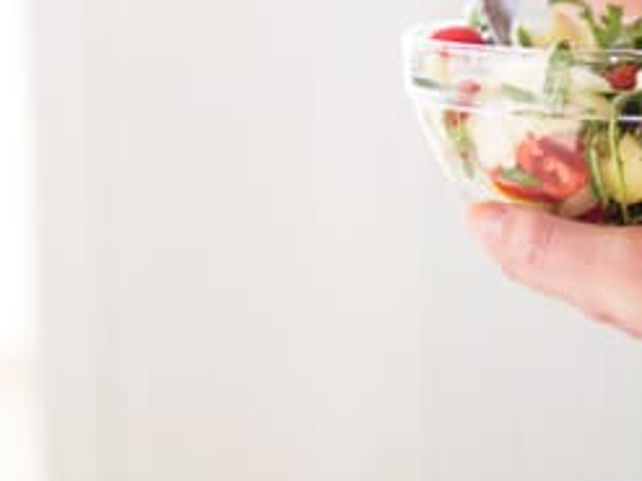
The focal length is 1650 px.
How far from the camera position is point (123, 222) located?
1974 millimetres

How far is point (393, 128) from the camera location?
193 centimetres

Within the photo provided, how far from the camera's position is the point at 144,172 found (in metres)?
1.96

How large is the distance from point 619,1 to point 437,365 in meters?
0.99

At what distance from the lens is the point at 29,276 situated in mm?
2104

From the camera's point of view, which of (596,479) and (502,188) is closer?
(502,188)

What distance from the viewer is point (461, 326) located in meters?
1.90

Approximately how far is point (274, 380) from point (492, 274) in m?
0.32

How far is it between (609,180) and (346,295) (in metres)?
1.33

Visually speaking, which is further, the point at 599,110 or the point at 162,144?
the point at 162,144

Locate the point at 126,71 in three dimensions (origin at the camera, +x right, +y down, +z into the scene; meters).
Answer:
(-0.23, -0.20, 1.93)

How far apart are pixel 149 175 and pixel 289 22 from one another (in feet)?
0.81

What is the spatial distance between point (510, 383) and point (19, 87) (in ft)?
2.37

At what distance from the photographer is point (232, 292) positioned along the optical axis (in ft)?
6.56

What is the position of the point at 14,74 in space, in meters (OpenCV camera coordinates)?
(-0.39, -0.21, 2.10)

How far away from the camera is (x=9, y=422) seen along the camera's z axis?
244 cm

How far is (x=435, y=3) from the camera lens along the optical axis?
1.89 meters

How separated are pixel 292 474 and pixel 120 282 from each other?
32 cm

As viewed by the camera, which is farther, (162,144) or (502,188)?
(162,144)

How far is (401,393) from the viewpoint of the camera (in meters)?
2.01

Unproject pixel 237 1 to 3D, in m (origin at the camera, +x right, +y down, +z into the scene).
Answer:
(-0.10, -0.28, 1.91)
